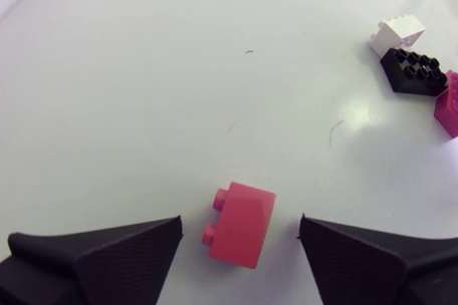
length the small red brick please
[inches] Digits only.
=> 1.2
would the small red brick be more than 0.3 inches across
Reply YES or NO.
=> YES
Please report the distance between the lens and the small red brick. [inches] Digits only.
=> 3.4
